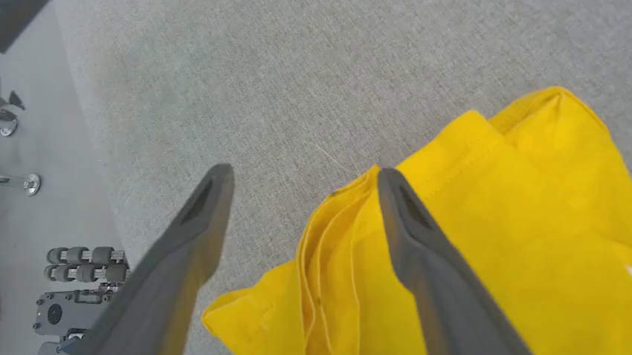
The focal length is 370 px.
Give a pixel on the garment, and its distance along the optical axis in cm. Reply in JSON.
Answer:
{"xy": [529, 210], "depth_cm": 13.9}

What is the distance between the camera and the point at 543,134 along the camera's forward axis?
14.4cm

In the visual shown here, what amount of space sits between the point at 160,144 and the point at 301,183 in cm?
9.7

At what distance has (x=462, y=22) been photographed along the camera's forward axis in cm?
17.3

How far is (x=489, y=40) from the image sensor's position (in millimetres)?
168

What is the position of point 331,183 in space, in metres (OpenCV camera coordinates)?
(0.008, 0.002, 0.176)

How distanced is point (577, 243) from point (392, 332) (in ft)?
0.241

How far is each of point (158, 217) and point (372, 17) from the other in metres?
0.163

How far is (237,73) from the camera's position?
0.207m

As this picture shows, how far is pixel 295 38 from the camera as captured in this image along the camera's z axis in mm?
199

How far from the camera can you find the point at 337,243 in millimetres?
158

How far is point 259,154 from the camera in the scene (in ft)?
0.632

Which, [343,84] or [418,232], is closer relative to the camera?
[418,232]

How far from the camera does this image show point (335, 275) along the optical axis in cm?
15.5

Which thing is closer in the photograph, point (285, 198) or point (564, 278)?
point (564, 278)

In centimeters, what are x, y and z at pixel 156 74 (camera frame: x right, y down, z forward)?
(-10.5, -6.7, 22.9)

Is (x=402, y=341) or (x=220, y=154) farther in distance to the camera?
(x=220, y=154)

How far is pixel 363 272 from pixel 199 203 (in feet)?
0.281
